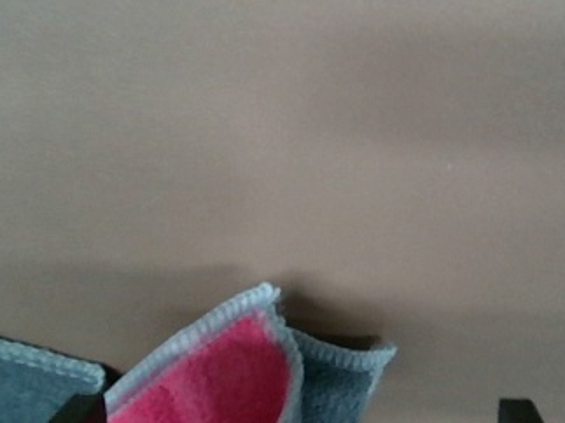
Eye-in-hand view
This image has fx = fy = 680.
What's the z-distance of pixel column 515, row 114 from the camera?
=> About 6.8 in
does pixel column 487, row 236 sit further than 10 in away from the lens
Answer yes or no.
=> No
Say which is more distant from the camera: pixel column 413, row 65 or pixel column 350, row 332.
=> Pixel column 350, row 332
How far is pixel column 476, row 156 from me, looking through this camera?
=> About 7.0 in
From this vantage point, how far off is pixel column 464, row 128?
=> About 6.9 in
Camera-to-pixel column 546, row 65 range?
=> About 6.6 in
